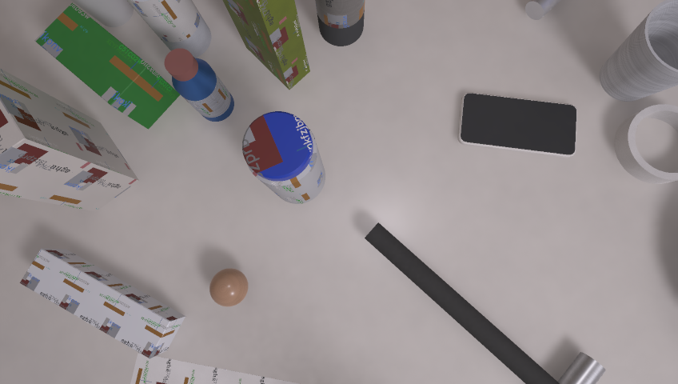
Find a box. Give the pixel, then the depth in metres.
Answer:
(103, 301), 0.415 metres

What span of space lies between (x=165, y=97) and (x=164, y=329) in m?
0.278

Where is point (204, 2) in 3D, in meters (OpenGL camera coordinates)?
(-0.186, 0.262, -0.521)

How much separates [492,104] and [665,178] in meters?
0.209

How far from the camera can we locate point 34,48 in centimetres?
51.7

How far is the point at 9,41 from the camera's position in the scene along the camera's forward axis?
0.521m

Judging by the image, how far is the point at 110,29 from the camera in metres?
0.519

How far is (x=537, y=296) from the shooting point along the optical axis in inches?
17.27

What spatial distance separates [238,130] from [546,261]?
0.410 meters

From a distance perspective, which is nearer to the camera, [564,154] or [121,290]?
[121,290]

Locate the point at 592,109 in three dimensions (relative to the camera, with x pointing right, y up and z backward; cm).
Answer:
(32.0, 10.4, -47.6)

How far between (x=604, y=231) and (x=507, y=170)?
0.431 ft

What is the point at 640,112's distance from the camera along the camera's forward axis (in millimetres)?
448

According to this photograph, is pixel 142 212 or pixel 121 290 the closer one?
pixel 121 290

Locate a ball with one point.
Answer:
(229, 287)

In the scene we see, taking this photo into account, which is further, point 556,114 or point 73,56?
point 556,114

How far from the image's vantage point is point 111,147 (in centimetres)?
47.0

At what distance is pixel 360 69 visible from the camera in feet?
1.627

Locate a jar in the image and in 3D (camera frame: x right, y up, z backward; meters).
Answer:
(285, 157), at (-0.047, 0.030, -0.330)

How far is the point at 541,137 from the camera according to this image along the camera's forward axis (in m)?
0.463
